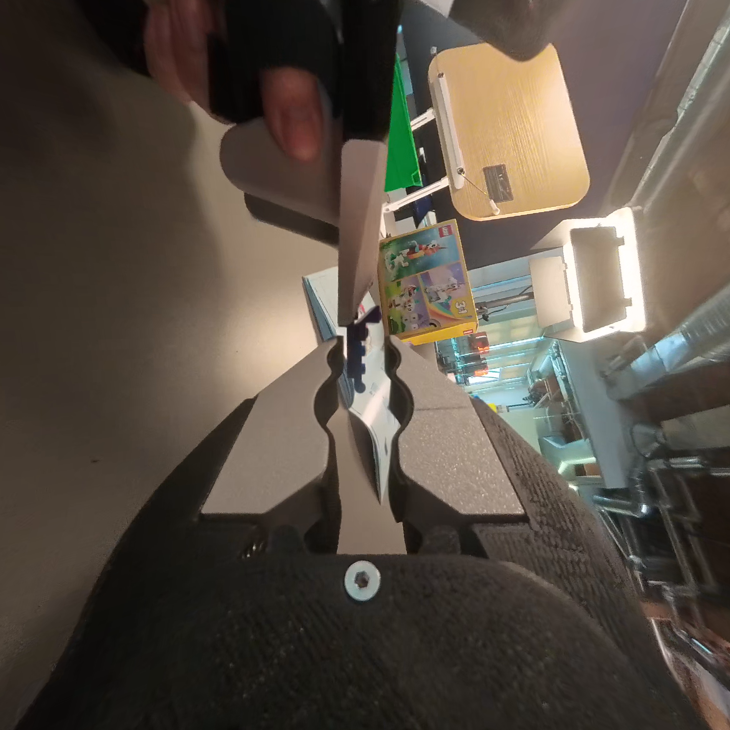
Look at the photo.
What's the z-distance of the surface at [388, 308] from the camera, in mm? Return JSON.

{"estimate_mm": 510}

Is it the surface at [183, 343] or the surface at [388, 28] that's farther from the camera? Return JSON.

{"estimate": "surface at [183, 343]"}

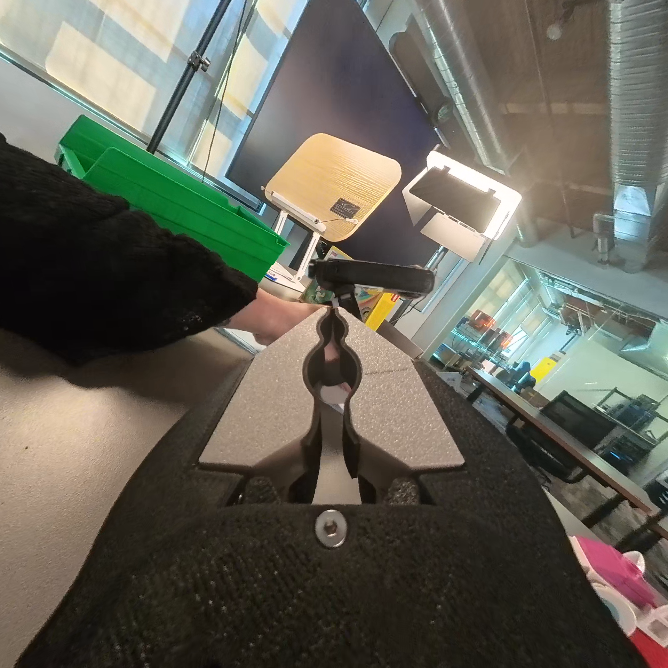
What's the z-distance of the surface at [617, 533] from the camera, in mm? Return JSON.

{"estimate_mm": 3270}

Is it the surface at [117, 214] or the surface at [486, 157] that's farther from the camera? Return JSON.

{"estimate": "surface at [486, 157]"}

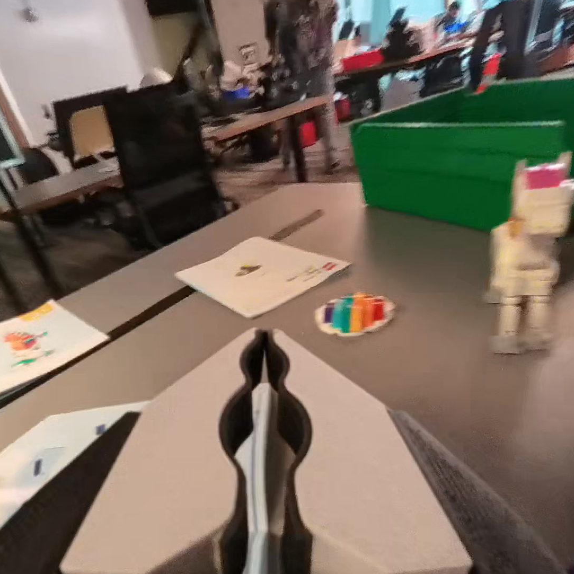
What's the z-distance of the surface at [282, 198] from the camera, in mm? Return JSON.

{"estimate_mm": 761}

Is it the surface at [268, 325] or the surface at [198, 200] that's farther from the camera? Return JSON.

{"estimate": "surface at [198, 200]"}

